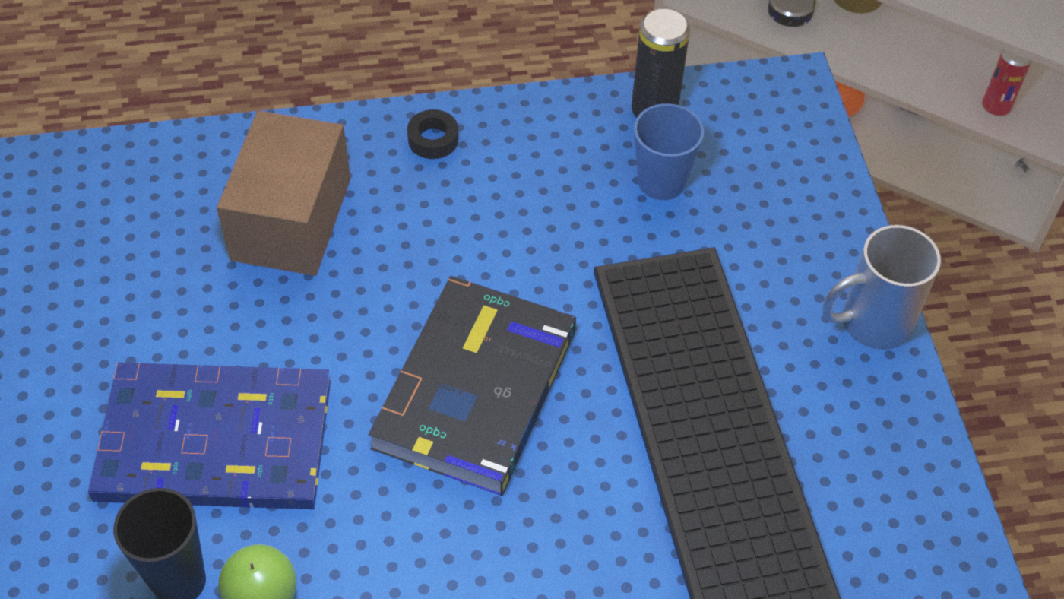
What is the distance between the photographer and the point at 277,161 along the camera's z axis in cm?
148.6

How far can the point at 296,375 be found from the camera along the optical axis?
1.422 meters

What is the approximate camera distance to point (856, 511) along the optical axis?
4.498 feet

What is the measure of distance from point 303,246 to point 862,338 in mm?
570

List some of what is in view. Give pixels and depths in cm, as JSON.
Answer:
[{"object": "book", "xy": [473, 385], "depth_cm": 140.9}]

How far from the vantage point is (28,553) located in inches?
52.45

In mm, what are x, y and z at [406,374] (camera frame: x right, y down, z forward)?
(-121, 72, 1415)

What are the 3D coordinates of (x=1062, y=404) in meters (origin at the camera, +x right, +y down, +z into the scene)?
(0.916, 0.181, 2.535)

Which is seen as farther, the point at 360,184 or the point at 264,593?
the point at 360,184

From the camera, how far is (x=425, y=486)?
4.523 feet

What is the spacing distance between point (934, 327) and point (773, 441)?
1.322 meters

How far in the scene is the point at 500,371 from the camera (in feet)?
4.655

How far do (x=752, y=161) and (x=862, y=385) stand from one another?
11.81 inches

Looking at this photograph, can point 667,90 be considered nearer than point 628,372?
No

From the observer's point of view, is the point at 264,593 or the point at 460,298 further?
the point at 460,298

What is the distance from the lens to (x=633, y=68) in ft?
9.760

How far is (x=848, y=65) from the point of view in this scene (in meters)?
2.673

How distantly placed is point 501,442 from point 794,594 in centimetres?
29.9
